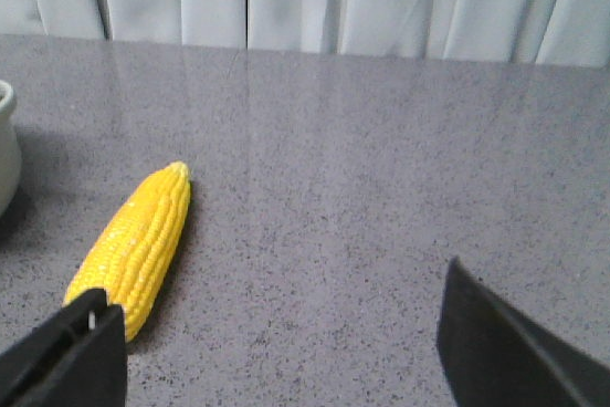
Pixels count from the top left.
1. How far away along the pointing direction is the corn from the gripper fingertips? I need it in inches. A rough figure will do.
8 inches
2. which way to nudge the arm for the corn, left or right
Left
